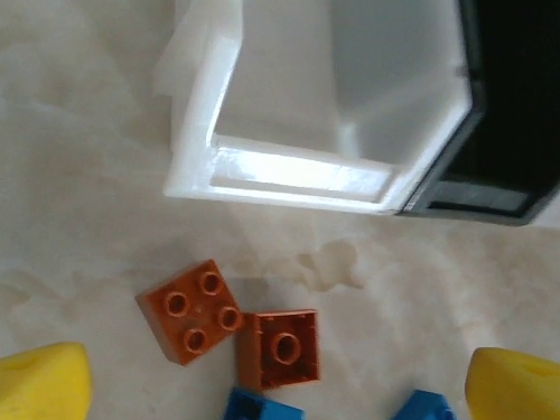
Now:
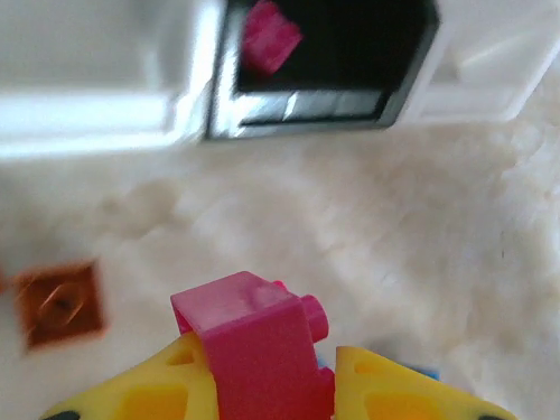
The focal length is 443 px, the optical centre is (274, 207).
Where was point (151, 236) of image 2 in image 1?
[333, 292]
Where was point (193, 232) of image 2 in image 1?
[363, 293]
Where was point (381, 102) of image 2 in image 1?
[527, 203]
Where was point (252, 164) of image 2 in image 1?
[410, 237]
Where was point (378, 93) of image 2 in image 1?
[525, 195]
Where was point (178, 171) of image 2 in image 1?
[356, 235]
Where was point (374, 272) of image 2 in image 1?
hidden
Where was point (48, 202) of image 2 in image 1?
[261, 247]
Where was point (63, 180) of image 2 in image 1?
[273, 229]
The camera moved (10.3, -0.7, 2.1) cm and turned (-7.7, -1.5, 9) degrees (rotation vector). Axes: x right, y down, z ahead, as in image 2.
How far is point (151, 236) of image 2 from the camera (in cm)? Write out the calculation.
Match in image 1: (333, 292)
Lens distortion: small
Without the rotation = (333, 292) rotated by (7.7, 1.5, -9) degrees = (352, 221)
Disparity in x = 352 - 151 = 201 px
Pixels from centre = 352 - 274 = 78 px
Depth = (focal length · move right - pixels from centre · move ahead) / disparity = (443 · 10.3 - 78 · 2.1) / 201 = (4562.9 - 163.8) / 201 = 4399.1 / 201 = 21.9 cm
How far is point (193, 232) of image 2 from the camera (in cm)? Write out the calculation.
Match in image 1: (363, 293)
Lens distortion: small
Without the rotation = (363, 293) rotated by (7.7, 1.5, -9) degrees = (381, 217)
Disparity in x = 381 - 193 = 188 px
Pixels from centre = 381 - 274 = 107 px
Depth = (focal length · move right - pixels from centre · move ahead) / disparity = (443 · 10.3 - 107 · 2.1) / 188 = (4562.9 - 224.7) / 188 = 4338.2 / 188 = 23.1 cm
